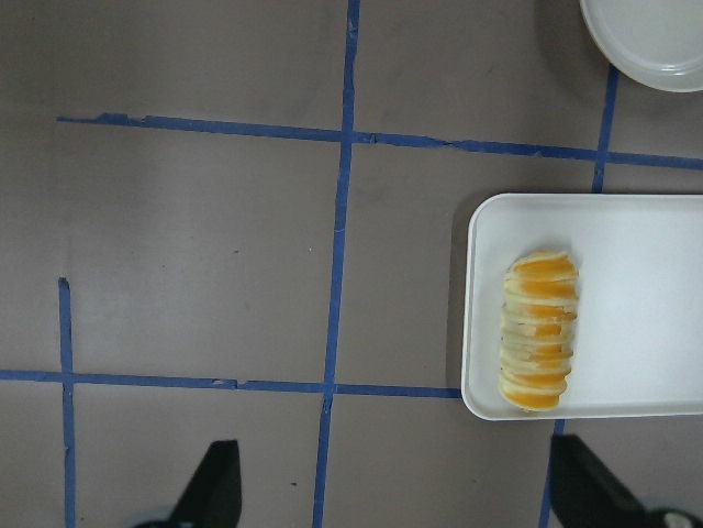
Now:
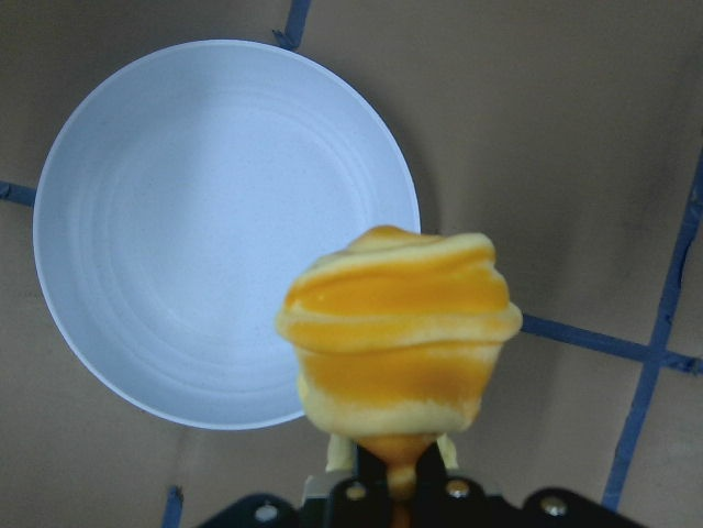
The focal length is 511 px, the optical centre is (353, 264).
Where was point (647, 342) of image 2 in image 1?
[340, 128]
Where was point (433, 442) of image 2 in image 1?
on the gripper
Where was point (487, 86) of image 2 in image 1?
out of view
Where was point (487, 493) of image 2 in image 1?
on the gripper
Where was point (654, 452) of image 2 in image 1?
[359, 199]
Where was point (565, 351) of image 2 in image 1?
[288, 143]
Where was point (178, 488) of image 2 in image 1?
[63, 280]
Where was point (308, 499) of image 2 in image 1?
on the gripper
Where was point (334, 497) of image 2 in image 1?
on the gripper
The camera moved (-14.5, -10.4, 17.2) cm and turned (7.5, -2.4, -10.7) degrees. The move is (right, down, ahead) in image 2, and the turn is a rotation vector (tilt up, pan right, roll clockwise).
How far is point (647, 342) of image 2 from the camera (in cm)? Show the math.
Same point in image 1: (340, 128)
Lens distortion: small
Without the rotation = (340, 128) rotated by (-7.5, 2.4, 10.7) degrees = (380, 199)
Shift in x = 380 - 647 = -267 px
Pixels from centre = 380 - 353 = 27 px
Depth = (focal length * move right - pixels from centre * move ahead) / shift = (511 * (-14.5) - 27 * 17.2) / (-267) = (-7409.5 - 464.4) / (-267) = -7873.9 / (-267) = 29.5 cm
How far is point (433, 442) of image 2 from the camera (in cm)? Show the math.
Same point in image 1: it moves with the camera, so can't triangulate
Estimated depth: about 13.8 cm
